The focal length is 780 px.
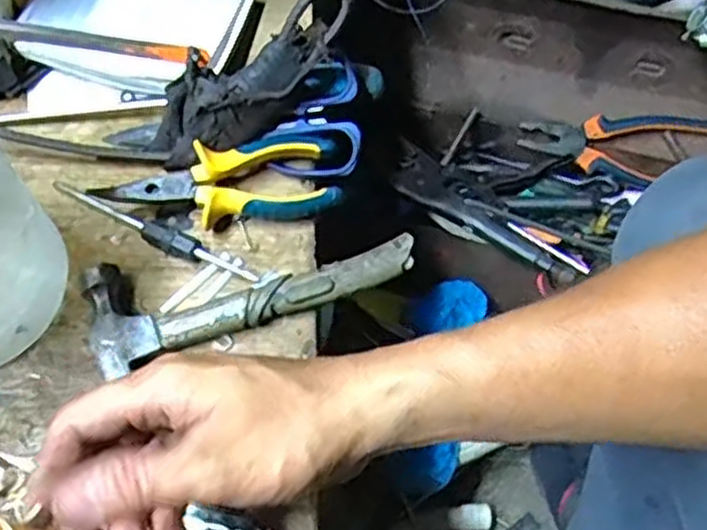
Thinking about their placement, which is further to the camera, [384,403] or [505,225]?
[505,225]

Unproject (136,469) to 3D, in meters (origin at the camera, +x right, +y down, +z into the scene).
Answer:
(-0.082, 0.077, 0.294)

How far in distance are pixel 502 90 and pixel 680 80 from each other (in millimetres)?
177

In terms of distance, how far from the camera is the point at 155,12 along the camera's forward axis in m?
0.57

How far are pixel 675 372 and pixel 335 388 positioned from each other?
13.7 cm

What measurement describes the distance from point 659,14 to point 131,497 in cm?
65.2

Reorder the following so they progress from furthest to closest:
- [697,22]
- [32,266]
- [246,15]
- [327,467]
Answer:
[697,22], [246,15], [32,266], [327,467]

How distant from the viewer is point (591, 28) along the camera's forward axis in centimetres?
76.7

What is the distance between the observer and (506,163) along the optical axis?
0.83 m

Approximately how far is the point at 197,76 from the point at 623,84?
1.626ft

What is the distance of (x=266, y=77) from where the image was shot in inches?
19.43

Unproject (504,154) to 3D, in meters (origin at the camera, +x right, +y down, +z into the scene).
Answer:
(0.161, -0.118, 0.837)

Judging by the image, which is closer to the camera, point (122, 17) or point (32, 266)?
point (32, 266)

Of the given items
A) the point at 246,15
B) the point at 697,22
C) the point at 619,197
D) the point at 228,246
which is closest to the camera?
the point at 228,246

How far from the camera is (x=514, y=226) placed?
29.59 inches

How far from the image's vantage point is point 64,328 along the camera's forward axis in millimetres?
498

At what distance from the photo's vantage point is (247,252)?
1.694ft

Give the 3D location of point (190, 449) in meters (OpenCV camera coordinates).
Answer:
(-0.061, 0.069, 0.294)

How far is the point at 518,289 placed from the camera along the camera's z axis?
0.76m

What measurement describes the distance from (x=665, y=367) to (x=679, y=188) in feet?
0.55

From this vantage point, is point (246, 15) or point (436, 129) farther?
point (436, 129)

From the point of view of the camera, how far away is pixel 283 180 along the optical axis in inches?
21.13

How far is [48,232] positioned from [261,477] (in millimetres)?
276
